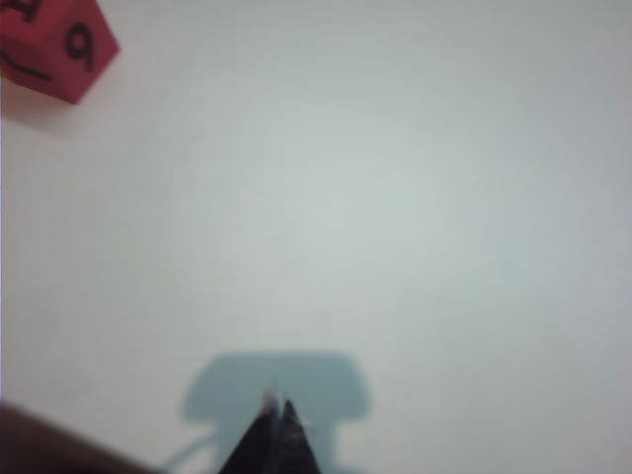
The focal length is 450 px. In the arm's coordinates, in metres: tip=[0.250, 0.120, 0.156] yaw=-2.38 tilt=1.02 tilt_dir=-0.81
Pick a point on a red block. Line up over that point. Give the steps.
Red block: pixel (57, 43)
Spot straight below the gripper: (300, 440)
Offset right in the picture ~ -0.144 m
Offset up in the picture ~ 0.197 m
Picture right, in the arm's axes = (cos(yaw), sin(yaw)) = (cos(-2.38), sin(-2.38)) = (-0.724, -0.690)
Picture up, in the arm's axes = (-sin(yaw), cos(yaw)) = (0.690, -0.724)
Move = offset right * picture right + offset up * picture up = -0.144 * (-0.724, -0.690) + 0.197 * (0.690, -0.724) = (0.240, -0.043) m
New position = tip + move = (0.250, 0.120) + (0.240, -0.043) = (0.490, 0.077) m
Length of the move = sqrt(0.240**2 + (-0.043)**2) = 0.244 m
Lined up already (within 0.02 m)? 0.244 >= 0.02, so no
